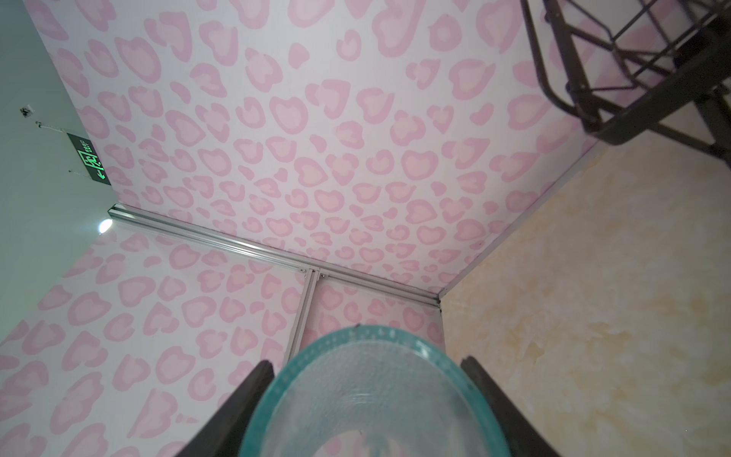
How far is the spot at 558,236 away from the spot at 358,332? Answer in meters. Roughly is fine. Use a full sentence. The straight-line distance between the spot at 558,236 and the spot at 358,332 is 0.50 metres.
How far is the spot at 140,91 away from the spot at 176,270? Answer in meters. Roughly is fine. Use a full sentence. The straight-line distance between the spot at 140,91 and the spot at 176,270 is 0.40 metres.
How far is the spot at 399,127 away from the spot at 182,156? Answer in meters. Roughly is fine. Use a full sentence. The straight-line distance between the spot at 399,127 and the spot at 182,156 is 0.48 metres.
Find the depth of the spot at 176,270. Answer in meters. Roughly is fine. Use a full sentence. Seen from the camera, the spot at 176,270 lies at a depth of 0.67 metres.
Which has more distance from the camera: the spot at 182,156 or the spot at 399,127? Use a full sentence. Given the spot at 399,127 and the spot at 182,156, the farther one from the lens is the spot at 182,156.
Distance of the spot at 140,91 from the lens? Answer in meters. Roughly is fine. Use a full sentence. The distance from the camera to the spot at 140,91 comes out to 0.48 metres.
